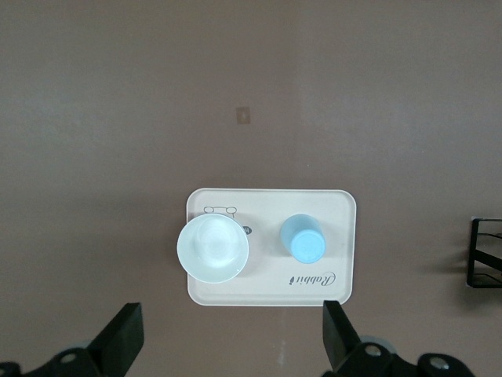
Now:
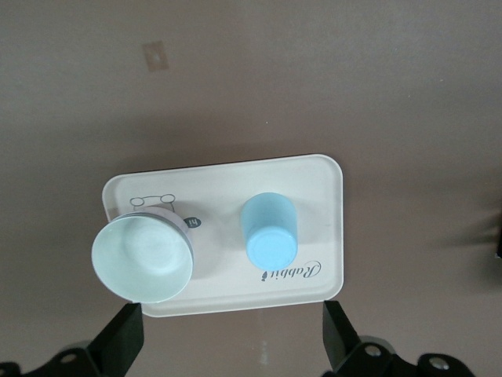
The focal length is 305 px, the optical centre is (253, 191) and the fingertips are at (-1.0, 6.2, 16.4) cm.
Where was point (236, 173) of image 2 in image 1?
[282, 197]
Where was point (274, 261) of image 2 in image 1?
[308, 255]
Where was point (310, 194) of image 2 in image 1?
[332, 218]
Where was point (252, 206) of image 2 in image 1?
[292, 221]
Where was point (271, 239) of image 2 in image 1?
[308, 238]
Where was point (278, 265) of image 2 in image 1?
[311, 258]
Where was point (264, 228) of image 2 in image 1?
[304, 230]
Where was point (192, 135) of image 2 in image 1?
[257, 167]
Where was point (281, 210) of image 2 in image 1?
[312, 224]
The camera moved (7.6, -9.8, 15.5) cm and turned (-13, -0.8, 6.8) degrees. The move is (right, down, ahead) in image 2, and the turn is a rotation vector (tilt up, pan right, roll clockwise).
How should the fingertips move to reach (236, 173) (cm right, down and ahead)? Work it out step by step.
In image 1: (282, 197)
Lens distortion: small
Without the rotation = (282, 197) rotated by (13, 0.8, -6.8) degrees = (283, 123)
Shift in y = 123 - 173 = -50 px
Pixels from centre = 123 - 191 = -68 px
Depth = (focal length * move down - pixels from centre * move ahead) / shift = (305 * (-9.8) - (-68) * 15.5) / (-50) = (-2989 - (-1054)) / (-50) = -1935 / (-50) = 38.7 cm
Right of the camera = (x - centre x) * depth / focal length = (236 - 253) * 38.7 / 305 = -2.2 cm
Down from the camera = (y - centre y) * depth / focal length = (173 - 191) * 38.7 / 305 = -2.3 cm
From the fingertips = (right, down, depth) - fingertips = (-2.2, -2.3, 38.7) - (-1.0, 6.2, 16.4) = (-1.2, -8.5, 22.3) cm
Between the fingers? no
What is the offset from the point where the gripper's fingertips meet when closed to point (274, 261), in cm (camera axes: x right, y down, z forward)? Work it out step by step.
In image 1: (308, 255)
Lens distortion: small
Without the rotation = (308, 255) rotated by (13, 0.8, -6.8) degrees = (314, 178)
Shift in y = 178 - 261 = -83 px
Pixels from centre = 178 - 191 = -13 px
Depth = (focal length * move down - pixels from centre * move ahead) / shift = (305 * (-9.8) - (-13) * 15.5) / (-83) = (-2989 - (-201.5)) / (-83) = -2787.5 / (-83) = 33.6 cm
Right of the camera = (x - centre x) * depth / focal length = (274 - 253) * 33.6 / 305 = 2.3 cm
Down from the camera = (y - centre y) * depth / focal length = (261 - 191) * 33.6 / 305 = 7.7 cm
From the fingertips = (right, down, depth) - fingertips = (2.3, 7.7, 33.6) - (-1.0, 6.2, 16.4) = (3.3, 1.5, 17.2) cm
Between the fingers? no
